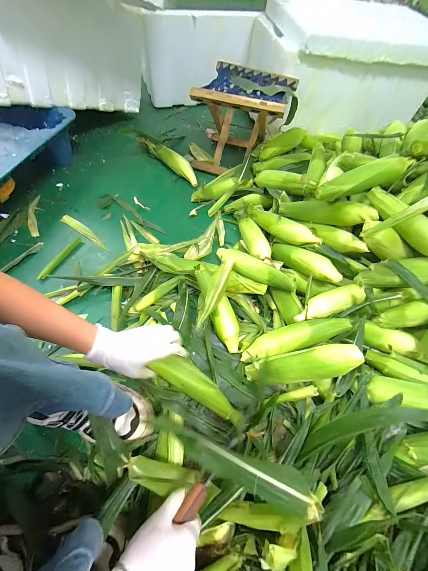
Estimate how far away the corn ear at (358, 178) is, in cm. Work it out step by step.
Endpoints: (317, 189), (413, 163)
Actual size ≈ 23.1 cm
Apparent size = √((413 - 317)² + (189 - 163)²) = 99 px
Focal length ≈ 230 px
Distance = focal length · actual size / apparent size = 230 · 23.1 / 99 = 53.7 cm
